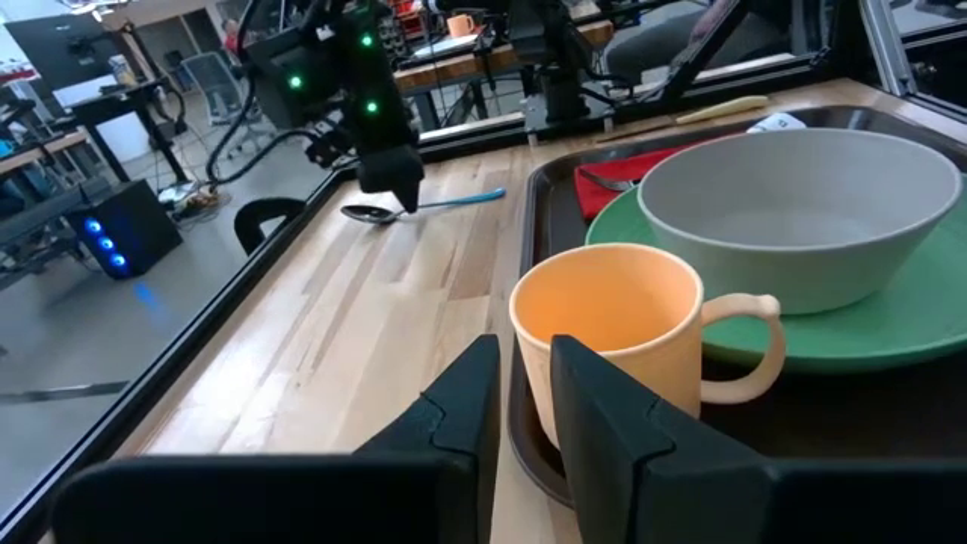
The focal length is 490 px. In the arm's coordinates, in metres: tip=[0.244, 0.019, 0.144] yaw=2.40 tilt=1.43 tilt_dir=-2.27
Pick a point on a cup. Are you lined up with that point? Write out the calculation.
Cup: pixel (612, 293)
Going straight down, the gripper lands: below the image
Gap right in the image ≈ 0.038 m
Gap up in the image ≈ 0.134 m
Image right, in the arm's axes = (cos(yaw), sin(yaw)) = (cos(2.40), sin(2.40)) = (-0.737, 0.675)
Image up, in the arm's axes = (-sin(yaw), cos(yaw)) = (-0.675, -0.737)
Move = gap right · image right + gap up · image up = 0.038 · (-0.737, 0.675) + 0.134 · (-0.675, -0.737) = (-0.118, -0.073) m
New position = tip + move = (0.244, 0.019) + (-0.118, -0.073) = (0.126, -0.054) m
Length of the move = √((-0.118)² + (-0.073)²) = 0.139 m
Lined up (within 0.02 m)? 0.139 ≥ 0.02, so no
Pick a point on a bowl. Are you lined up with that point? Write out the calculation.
Bowl: pixel (797, 212)
Going straight down, the gripper lands: below the image
Gap right in the image ≈ 0.197 m
Gap up in the image ≈ 0.254 m
Image right, in the arm's axes = (cos(yaw), sin(yaw)) = (cos(2.40), sin(2.40)) = (-0.737, 0.675)
Image up, in the arm's axes = (-sin(yaw), cos(yaw)) = (-0.675, -0.737)
Move = gap right · image right + gap up · image up = 0.197 · (-0.737, 0.675) + 0.254 · (-0.675, -0.737) = (-0.317, -0.054) m
New position = tip + move = (0.244, 0.019) + (-0.317, -0.054) = (-0.073, -0.035) m
Length of the move = √((-0.317)² + (-0.054)²) = 0.322 m
Lined up (within 0.02 m)? 0.322 ≥ 0.02, so no
